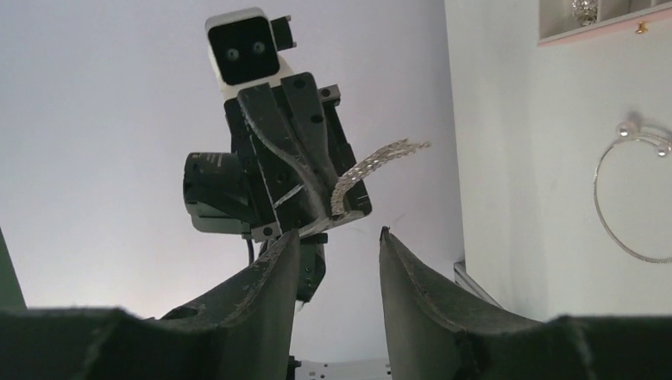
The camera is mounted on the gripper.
Q: Estimate the distance that separates the surface at (63,34) and the surface at (19,37). Round it. Don't use digits.
A: Eight centimetres
Q: Tell me: the surface at (262,262) or the surface at (78,270), which is nearer the camera?
A: The surface at (262,262)
Q: From where the camera sits, does the surface at (216,201) lie nearer than the surface at (363,141)? (Y/N)
A: Y
Q: How far is the surface at (6,181) away from the surface at (262,262)? Round it. Don't use digits.
A: Ninety centimetres
Q: Range to the surface at (19,37)? Round it. Don't use digits.
A: Seventy-one centimetres
Q: How far apart, point to point, are the surface at (216,201) and the surface at (363,141)? Round it. Don't use digits.
A: Fifty centimetres
Q: Give me the depth of the surface at (6,181). Round it. Don't use digits.
A: Seventy-five centimetres
